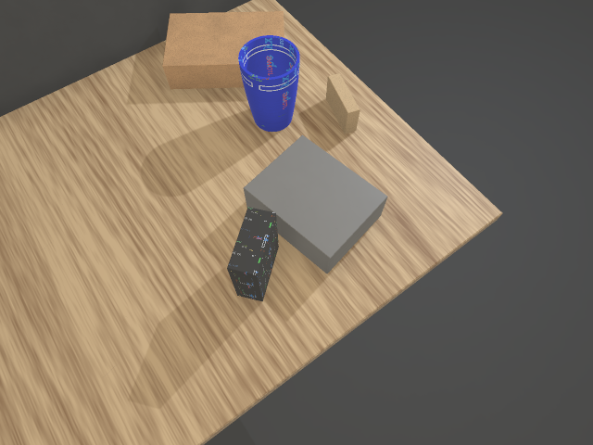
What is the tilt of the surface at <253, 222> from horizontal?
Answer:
Approx. 0 degrees.
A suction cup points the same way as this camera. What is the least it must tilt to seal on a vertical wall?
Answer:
Approx. 63 degrees.
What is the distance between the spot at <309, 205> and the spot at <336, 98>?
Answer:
Approx. 23.8 centimeters.
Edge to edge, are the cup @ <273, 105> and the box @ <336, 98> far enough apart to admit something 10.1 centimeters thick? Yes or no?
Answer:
No.
